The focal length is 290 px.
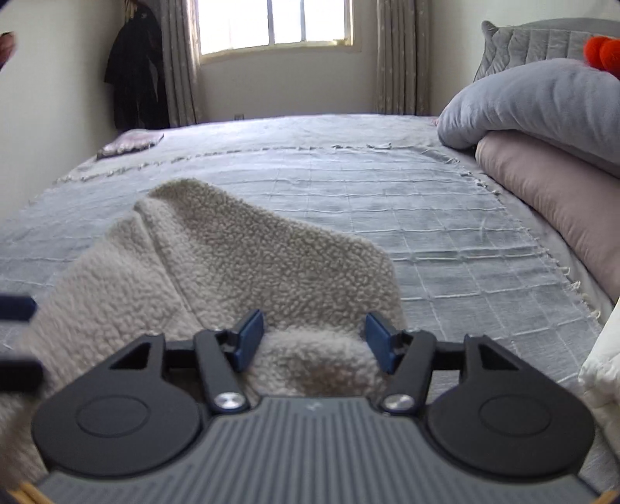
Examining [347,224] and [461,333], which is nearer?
[461,333]

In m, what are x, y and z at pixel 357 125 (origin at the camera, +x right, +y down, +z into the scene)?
(0.178, -0.511, 1.092)

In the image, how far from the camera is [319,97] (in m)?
2.13

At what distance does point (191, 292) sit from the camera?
0.15m

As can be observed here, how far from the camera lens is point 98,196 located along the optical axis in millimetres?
600

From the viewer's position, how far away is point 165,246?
0.514ft

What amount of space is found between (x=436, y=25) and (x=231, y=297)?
2.56m

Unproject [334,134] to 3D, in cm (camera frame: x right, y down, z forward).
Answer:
(6.9, -40.2, 94.1)

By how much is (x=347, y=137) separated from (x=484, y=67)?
1020 mm

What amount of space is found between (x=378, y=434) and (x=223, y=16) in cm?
276.7

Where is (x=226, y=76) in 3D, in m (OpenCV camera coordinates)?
(-0.735, -1.448, 1.987)

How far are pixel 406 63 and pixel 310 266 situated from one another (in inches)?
92.83

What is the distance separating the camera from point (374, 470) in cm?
3.9

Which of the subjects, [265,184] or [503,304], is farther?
[265,184]

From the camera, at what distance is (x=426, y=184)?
1.816 feet

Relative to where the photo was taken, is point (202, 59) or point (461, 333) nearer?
point (461, 333)

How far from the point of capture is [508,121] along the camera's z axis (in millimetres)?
451

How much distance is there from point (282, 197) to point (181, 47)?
2.15 meters

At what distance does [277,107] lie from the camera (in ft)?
7.14

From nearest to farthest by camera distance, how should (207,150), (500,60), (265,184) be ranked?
(265,184)
(207,150)
(500,60)

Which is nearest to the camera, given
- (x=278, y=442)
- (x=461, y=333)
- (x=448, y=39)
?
(x=278, y=442)

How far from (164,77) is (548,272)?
2554 millimetres

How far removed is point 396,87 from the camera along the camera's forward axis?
1944 mm
